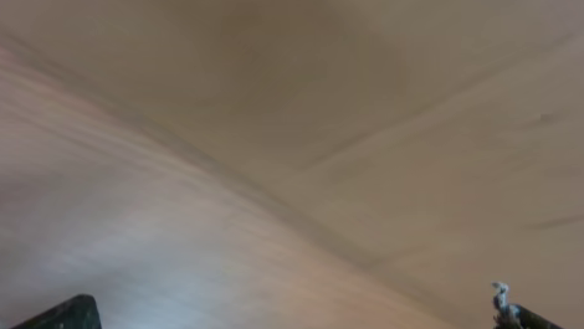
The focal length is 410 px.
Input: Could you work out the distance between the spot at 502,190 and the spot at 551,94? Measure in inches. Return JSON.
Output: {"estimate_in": 3.4}
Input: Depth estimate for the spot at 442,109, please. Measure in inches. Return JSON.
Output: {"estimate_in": 8.9}
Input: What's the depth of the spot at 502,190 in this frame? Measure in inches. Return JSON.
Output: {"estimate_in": 10.4}
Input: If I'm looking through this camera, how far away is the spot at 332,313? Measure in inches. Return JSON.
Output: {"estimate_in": 14.6}
